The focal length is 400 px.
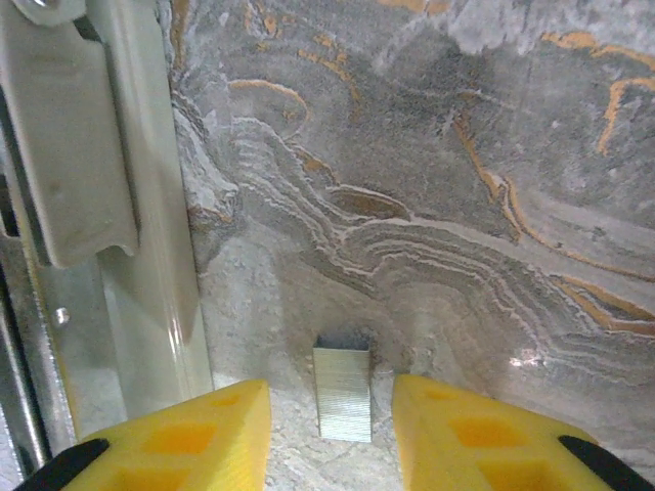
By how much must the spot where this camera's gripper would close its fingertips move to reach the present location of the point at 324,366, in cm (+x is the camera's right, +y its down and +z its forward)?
(-0.2, -0.7, 0.2)

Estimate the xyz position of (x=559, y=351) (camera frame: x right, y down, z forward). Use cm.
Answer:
(4.8, 2.2, 8.3)

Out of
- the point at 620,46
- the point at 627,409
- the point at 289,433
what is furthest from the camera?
the point at 289,433

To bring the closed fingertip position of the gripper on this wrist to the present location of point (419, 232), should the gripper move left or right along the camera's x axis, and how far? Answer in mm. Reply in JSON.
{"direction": "right", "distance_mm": 17}

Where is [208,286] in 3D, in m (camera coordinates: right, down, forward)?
(-0.029, 0.010, 0.095)

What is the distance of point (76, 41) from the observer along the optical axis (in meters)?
0.064

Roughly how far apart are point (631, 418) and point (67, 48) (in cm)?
12.8

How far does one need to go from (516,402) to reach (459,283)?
0.032m

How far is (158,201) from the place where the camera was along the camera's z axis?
85 mm

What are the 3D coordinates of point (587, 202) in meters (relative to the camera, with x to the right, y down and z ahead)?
(0.047, -0.008, 0.072)

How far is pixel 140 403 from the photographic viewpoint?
0.093 metres

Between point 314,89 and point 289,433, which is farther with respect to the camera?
point 289,433

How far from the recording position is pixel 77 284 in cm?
7.2

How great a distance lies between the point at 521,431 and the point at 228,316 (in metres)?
0.065

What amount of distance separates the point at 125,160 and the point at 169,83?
0.059 ft

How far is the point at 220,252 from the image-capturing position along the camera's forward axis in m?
0.091

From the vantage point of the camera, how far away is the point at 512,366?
8.6 cm

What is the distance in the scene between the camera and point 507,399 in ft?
0.292

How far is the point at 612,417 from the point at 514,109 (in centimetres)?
6.9

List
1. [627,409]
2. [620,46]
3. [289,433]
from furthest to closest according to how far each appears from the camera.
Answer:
[289,433], [627,409], [620,46]

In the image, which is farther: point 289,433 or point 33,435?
point 289,433

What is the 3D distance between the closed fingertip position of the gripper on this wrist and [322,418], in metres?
0.012

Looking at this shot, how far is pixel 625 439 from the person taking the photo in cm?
8.6

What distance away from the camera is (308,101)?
0.249 ft

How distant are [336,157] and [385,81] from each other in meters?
0.016
